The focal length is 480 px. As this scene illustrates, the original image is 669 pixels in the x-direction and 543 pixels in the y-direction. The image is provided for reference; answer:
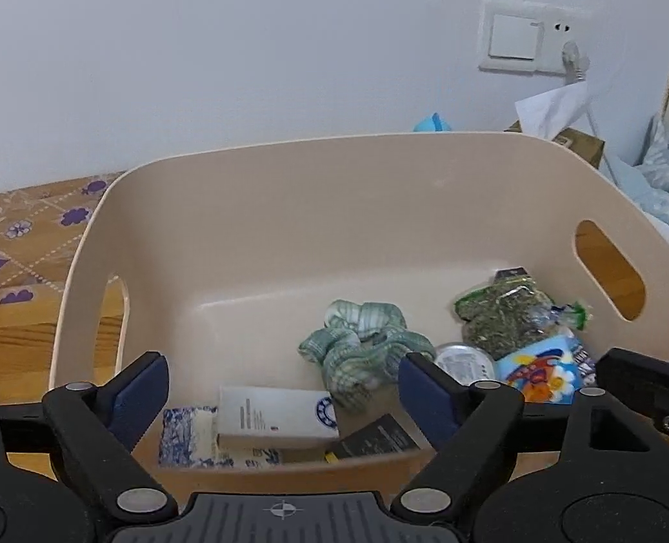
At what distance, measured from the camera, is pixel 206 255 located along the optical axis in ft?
1.03

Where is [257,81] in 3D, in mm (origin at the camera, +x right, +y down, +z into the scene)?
(-78, -199, 471)

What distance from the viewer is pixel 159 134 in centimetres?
47.8

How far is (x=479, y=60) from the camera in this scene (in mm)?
511

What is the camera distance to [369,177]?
305 millimetres

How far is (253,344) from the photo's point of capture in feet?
1.03

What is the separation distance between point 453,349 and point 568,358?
7.1 centimetres

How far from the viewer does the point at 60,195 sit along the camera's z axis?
450 mm

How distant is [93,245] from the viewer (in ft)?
0.70

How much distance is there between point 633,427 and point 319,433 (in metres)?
0.17

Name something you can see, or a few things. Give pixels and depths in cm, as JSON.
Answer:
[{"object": "green cloth", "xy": [360, 346], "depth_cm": 28.1}, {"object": "beige bin", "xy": [220, 209], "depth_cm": 29.6}]

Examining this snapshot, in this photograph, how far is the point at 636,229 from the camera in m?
0.24

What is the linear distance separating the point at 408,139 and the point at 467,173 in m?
0.05

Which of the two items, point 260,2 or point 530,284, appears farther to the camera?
point 260,2

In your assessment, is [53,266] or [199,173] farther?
[53,266]

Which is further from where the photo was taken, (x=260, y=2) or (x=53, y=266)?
(x=260, y=2)

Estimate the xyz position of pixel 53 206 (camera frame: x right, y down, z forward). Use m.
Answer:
(-0.292, -0.066, 0.437)

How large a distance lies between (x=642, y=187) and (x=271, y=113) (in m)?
0.50
